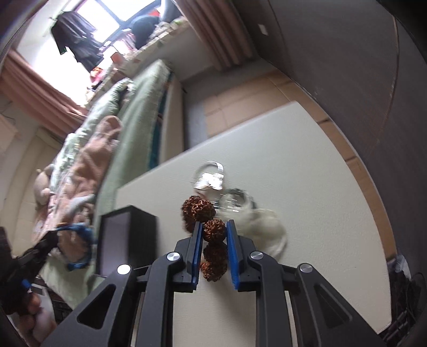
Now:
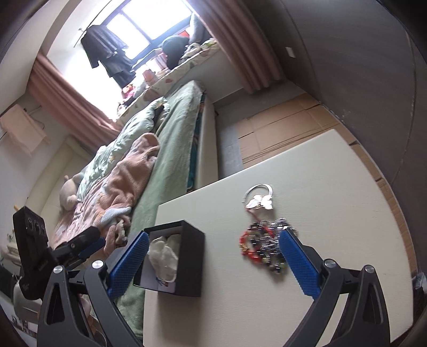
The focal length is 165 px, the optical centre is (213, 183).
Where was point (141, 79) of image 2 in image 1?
[109, 62]
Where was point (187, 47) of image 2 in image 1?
[156, 26]
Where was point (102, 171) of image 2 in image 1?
[70, 159]
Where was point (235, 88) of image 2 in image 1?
[204, 65]
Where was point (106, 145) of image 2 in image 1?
[73, 132]
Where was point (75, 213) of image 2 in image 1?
[49, 206]
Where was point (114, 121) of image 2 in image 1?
[82, 106]
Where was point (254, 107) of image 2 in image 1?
[223, 84]
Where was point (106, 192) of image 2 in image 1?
[72, 181]
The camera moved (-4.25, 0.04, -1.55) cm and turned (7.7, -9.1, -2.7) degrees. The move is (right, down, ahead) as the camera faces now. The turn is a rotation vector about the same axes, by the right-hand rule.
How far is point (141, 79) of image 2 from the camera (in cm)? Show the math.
Same point in image 1: (109, 62)
Lens distortion: too large to triangulate
Estimated depth: about 198.0 cm
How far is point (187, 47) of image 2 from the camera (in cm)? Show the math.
Same point in image 1: (156, 26)
Lens distortion: too large to triangulate
Estimated depth: about 146.2 cm
